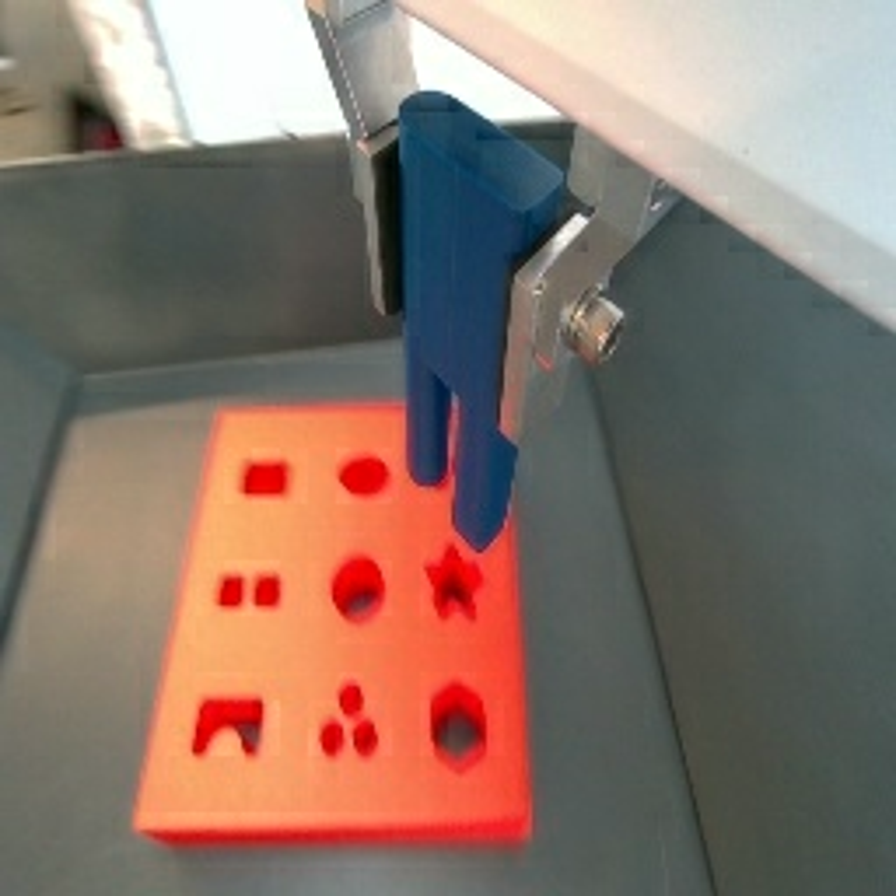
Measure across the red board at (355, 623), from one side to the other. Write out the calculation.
Real size ≈ 22.9 cm
Edges: (176, 623), (519, 623)
Size in pixels = 519 − 176 = 343 px
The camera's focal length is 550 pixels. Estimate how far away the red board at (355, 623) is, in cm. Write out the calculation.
Depth = focal length × real size / size in pixels = 550 × 22.9 / 343 = 36.7 cm
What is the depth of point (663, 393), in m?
0.446
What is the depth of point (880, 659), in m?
0.296
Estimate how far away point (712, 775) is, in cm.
34.6
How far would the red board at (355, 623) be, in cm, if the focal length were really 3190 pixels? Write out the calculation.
Depth = focal length × real size / size in pixels = 3190 × 22.9 / 343 = 213.0 cm
